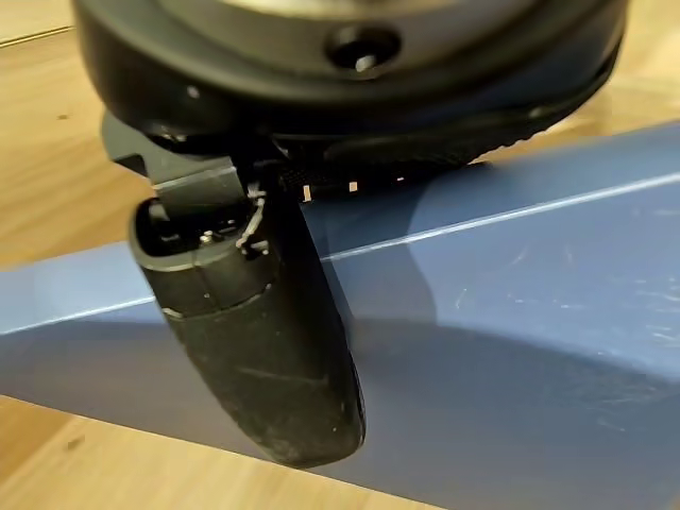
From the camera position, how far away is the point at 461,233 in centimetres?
6.9

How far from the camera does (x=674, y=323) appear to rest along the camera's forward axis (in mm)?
77

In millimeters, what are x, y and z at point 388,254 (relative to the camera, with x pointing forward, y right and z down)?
(72, 11, -3)

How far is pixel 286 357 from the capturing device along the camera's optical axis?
6.6 centimetres

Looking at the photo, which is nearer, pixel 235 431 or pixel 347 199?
pixel 347 199

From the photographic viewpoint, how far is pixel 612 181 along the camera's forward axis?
0.064 metres

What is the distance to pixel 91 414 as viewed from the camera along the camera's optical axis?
127 millimetres

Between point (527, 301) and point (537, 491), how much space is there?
0.116 m

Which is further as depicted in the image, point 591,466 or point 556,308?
point 591,466

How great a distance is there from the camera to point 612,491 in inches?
5.33

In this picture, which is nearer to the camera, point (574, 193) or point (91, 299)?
point (574, 193)

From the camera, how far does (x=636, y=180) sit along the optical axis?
6.3 centimetres

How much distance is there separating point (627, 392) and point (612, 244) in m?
0.052

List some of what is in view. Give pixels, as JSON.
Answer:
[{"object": "blue folder", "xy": [510, 309]}]

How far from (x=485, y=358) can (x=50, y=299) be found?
0.129 metres

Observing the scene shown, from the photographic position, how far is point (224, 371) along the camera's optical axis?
0.232 feet

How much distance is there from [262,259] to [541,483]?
15.6cm

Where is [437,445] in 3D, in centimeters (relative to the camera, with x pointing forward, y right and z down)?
(11.7, 3.6, 6.5)
